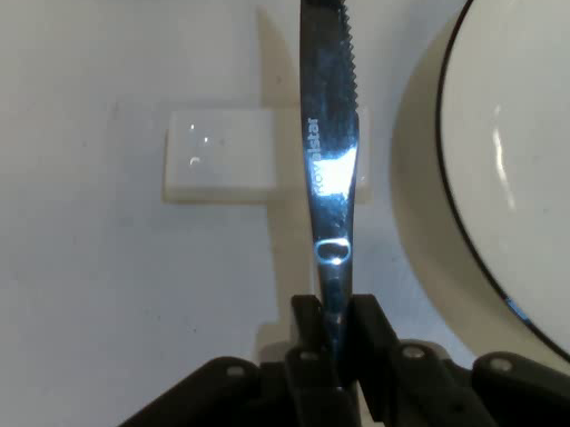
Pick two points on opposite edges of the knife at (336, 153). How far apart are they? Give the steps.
Physical size: about 1.3 cm
Edges: (304, 156), (356, 152)
Apparent size = sqrt((356 - 304)^2 + (156 - 152)^2) = 52 px
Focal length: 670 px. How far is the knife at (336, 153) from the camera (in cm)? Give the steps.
Distance from the camera = focal length * physical size / apparent size = 670 * 1.3 / 52 = 16.8 cm
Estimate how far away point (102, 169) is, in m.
0.265
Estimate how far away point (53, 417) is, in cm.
24.4
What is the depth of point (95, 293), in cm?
25.4
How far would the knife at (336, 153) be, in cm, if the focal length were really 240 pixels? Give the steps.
Distance from the camera = focal length * physical size / apparent size = 240 * 1.3 / 52 = 6.0 cm
